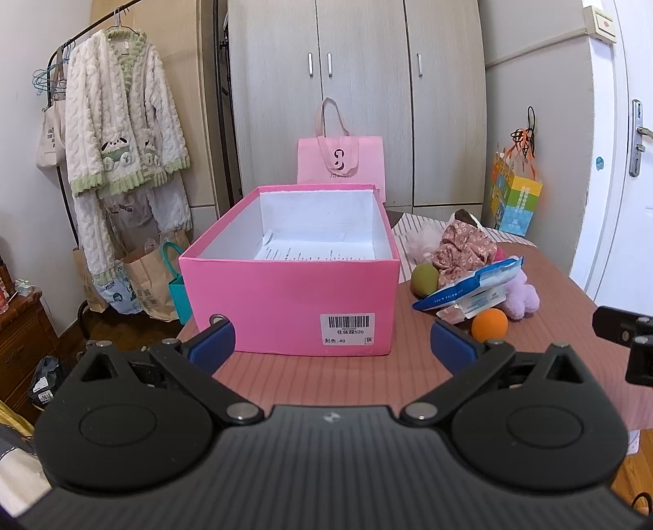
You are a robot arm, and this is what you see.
Would you say the spot at pixel <223, 108> or the spot at pixel <301, 326> is farther from the camera?
the spot at pixel <223, 108>
Depth reading at the spot at pixel <158, 214>? (Unit: cm)
approximately 120.3 cm
Can you tell me which is farther away, the spot at pixel <210, 202> or the spot at pixel <338, 124>?
the spot at pixel <210, 202>
The spot at pixel <122, 396> is less than 10 cm from camera, true? (yes/no)
yes
